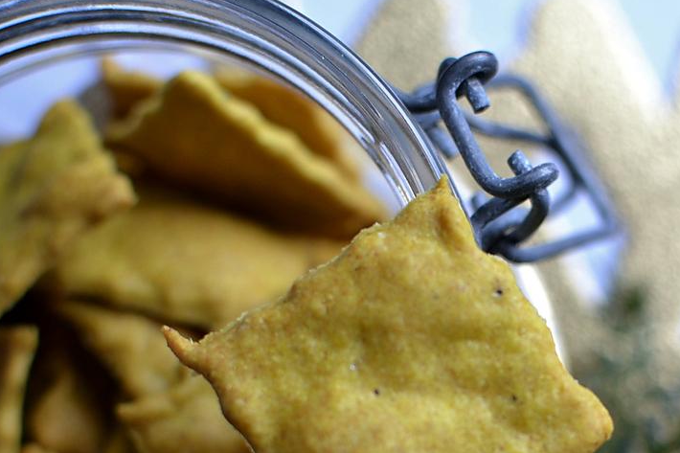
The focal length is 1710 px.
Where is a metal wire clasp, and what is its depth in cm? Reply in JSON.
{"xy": [527, 177], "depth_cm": 22.2}
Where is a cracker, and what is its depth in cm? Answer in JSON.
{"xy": [397, 392], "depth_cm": 21.5}
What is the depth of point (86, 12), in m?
0.245
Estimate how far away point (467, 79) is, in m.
0.236
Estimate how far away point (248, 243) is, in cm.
27.1
